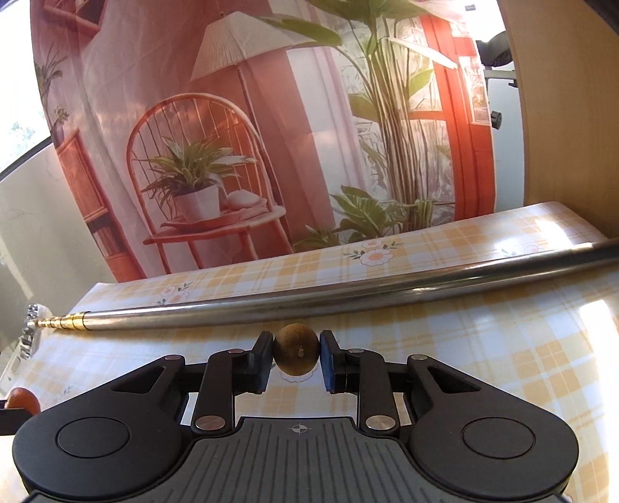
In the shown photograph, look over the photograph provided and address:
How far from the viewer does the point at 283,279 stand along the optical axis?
341 millimetres

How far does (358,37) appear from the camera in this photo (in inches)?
16.34

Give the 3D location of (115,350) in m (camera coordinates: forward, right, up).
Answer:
(0.306, -0.229, -0.101)

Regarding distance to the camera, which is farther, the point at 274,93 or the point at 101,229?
the point at 101,229

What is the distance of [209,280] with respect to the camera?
1.311ft

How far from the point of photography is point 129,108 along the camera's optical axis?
57.3 cm

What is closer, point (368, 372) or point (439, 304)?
point (368, 372)

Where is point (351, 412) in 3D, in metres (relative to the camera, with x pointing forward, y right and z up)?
(0.174, 0.037, -0.094)

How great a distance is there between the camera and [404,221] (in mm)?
611

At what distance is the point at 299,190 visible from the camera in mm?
645

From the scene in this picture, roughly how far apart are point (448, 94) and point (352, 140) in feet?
0.752

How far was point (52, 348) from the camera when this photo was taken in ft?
1.159

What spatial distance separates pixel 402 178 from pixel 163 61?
2.026 ft

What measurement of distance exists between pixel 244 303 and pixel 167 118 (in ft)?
1.864

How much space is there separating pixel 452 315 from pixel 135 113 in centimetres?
78.9

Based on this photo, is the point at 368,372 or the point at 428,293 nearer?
the point at 368,372

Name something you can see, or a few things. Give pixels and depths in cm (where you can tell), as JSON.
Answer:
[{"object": "small brown kiwi", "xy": [296, 354], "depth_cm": 12.4}, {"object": "orange", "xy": [19, 399]}, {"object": "steel pole", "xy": [348, 298], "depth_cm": 24.5}]

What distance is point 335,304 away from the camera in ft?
0.816
